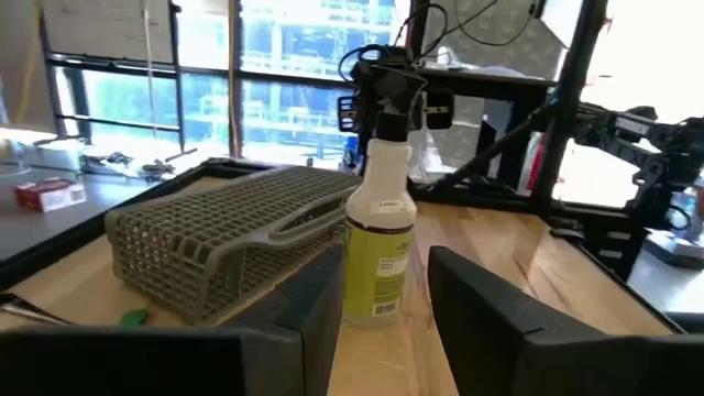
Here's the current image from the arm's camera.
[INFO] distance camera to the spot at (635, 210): 780 mm
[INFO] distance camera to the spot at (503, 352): 63 mm
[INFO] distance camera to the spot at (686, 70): 2004 mm
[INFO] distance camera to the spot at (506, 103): 1084 mm
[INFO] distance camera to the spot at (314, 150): 3492 mm
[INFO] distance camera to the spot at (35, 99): 3239 mm
